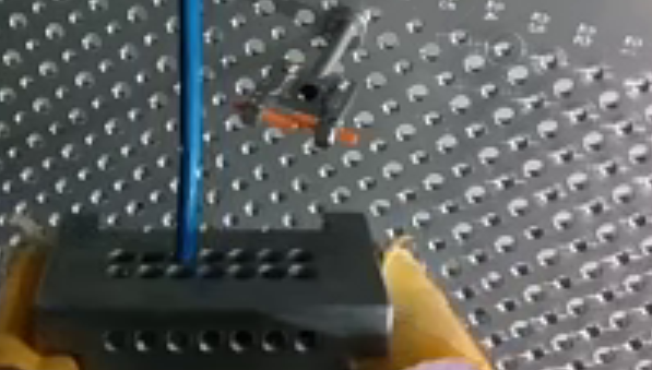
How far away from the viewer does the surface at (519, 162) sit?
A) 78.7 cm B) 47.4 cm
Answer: B
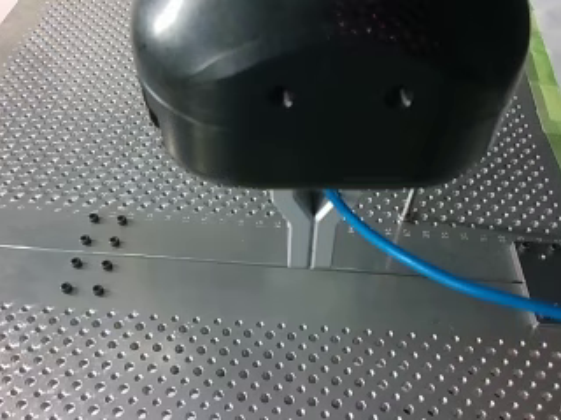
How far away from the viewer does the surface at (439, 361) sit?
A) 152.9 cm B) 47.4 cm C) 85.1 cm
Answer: B
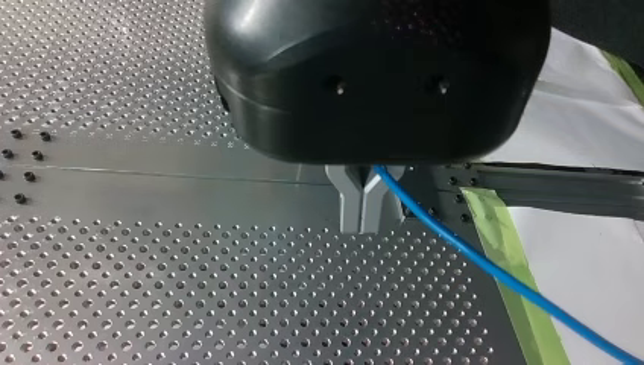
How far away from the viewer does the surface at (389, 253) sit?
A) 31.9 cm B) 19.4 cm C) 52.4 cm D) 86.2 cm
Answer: C
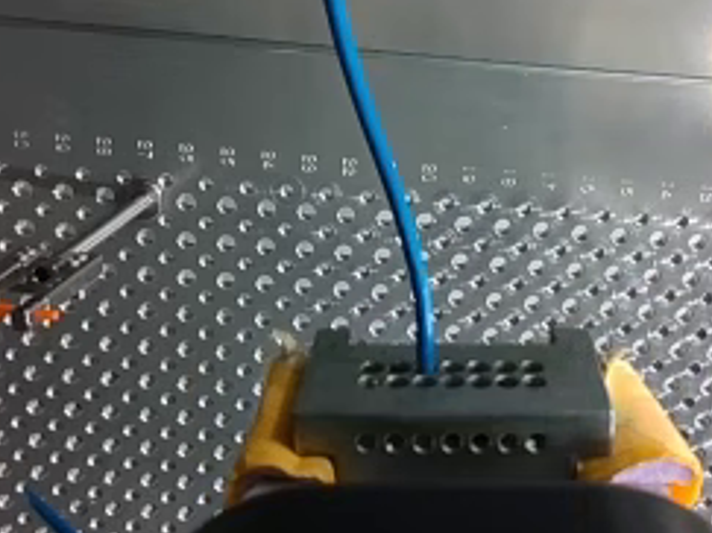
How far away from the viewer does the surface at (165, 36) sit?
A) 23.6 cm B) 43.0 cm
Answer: B
